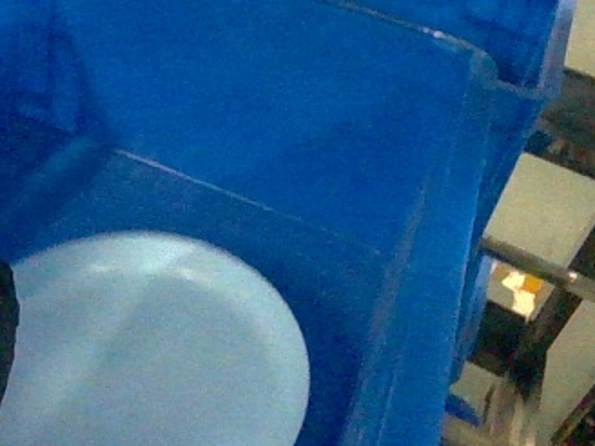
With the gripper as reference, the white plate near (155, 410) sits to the left.
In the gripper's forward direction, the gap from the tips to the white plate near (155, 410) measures 16.7 cm.
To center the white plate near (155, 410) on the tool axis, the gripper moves 6.0 cm left and 23.7 cm down.
